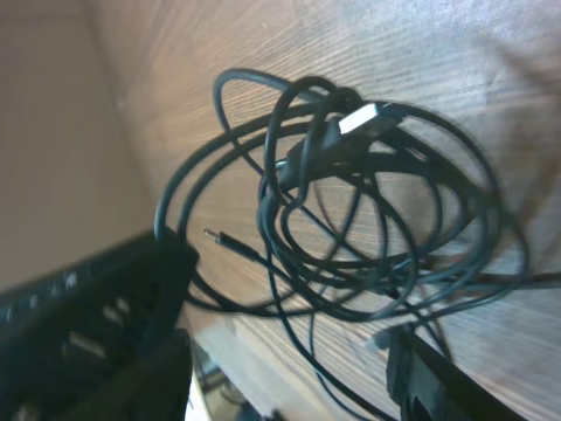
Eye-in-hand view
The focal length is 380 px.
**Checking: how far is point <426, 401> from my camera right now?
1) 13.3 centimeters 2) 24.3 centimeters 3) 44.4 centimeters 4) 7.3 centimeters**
4

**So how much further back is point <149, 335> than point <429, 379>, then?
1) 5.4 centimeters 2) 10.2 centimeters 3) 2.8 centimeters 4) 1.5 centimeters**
1

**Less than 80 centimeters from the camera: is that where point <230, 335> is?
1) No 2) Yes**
2

